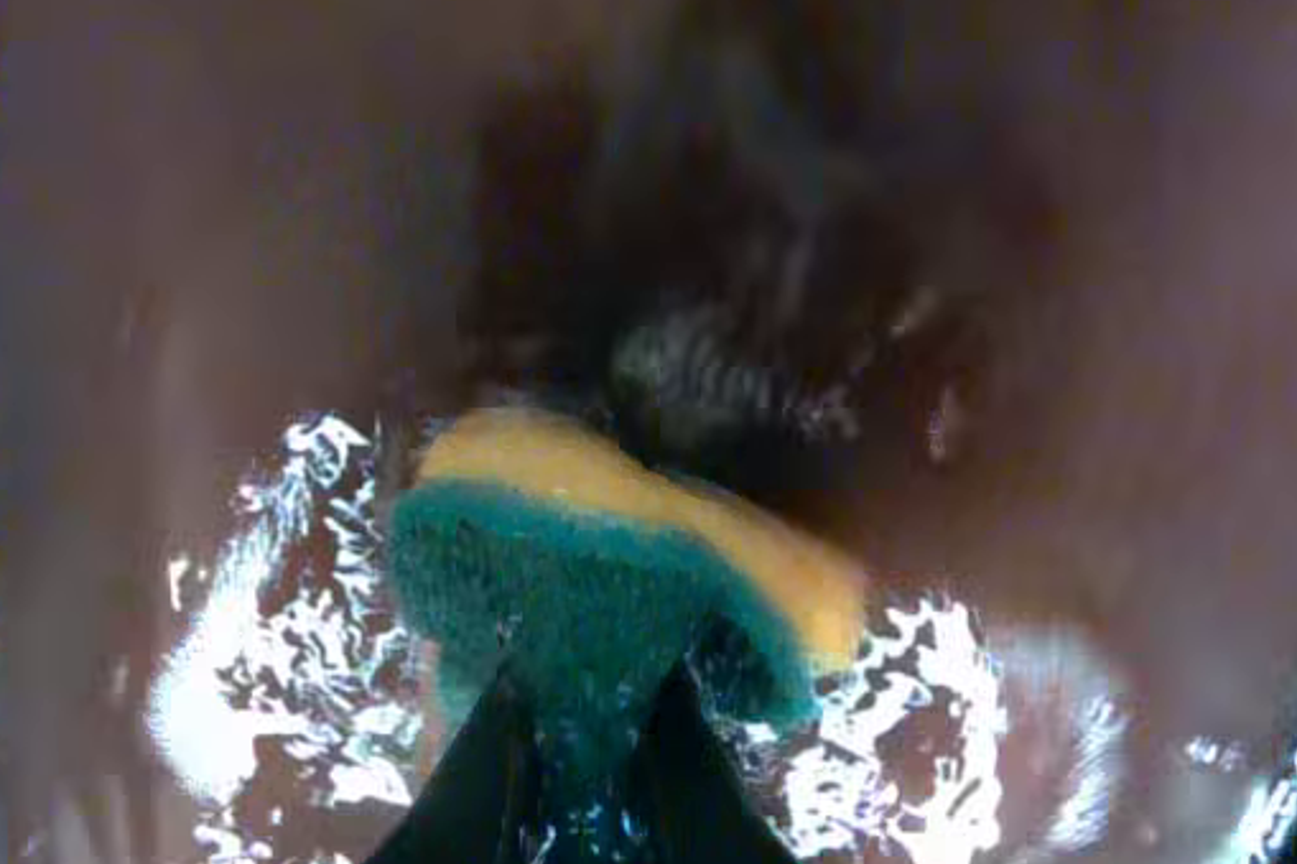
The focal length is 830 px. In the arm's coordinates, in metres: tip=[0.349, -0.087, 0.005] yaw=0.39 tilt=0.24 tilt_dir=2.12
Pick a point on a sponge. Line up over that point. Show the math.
Sponge: pixel (587, 569)
Spot straight below the gripper: (577, 711)
Offset right in the image ≈ 0.002 m
Offset up in the image ≈ 0.020 m
Image right, in the arm's axes = (cos(yaw), sin(yaw)) = (cos(0.39), sin(0.39)) = (0.925, 0.380)
Image up, in the arm's axes = (-sin(yaw), cos(yaw)) = (-0.380, 0.925)
Move = offset right × image right + offset up × image up = 0.002 × (0.925, 0.380) + 0.020 × (-0.380, 0.925) = (-0.006, 0.019) m
Goal = tip + move = (0.349, -0.087) + (-0.006, 0.019) = (0.343, -0.068) m
Length of the move = √((-0.006)² + 0.019²) = 0.01992 m
Lined up to begin with (within 0.02 m)? 0.01992 < 0.02, so yes
